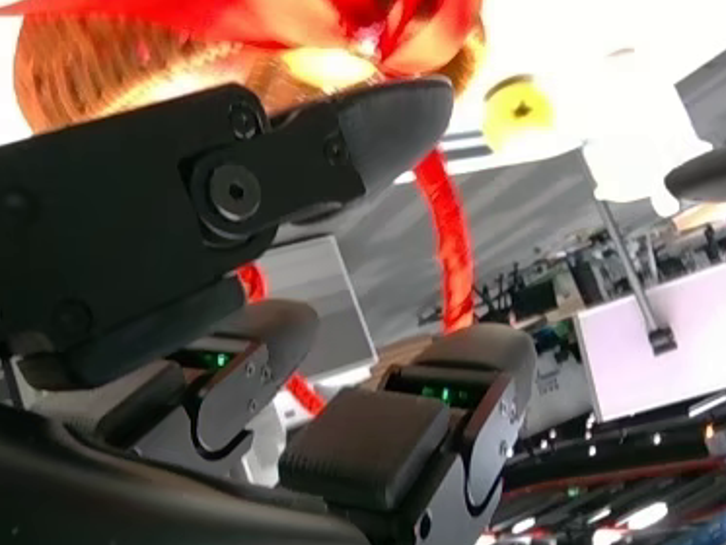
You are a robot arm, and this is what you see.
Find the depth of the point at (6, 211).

7.4 cm

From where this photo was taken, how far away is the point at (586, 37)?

59.8 cm

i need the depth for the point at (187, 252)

8.7 cm

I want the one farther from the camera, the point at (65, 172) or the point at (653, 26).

the point at (653, 26)

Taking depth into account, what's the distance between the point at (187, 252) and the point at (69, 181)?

1.5 cm

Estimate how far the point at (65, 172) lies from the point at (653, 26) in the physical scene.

64.2 cm

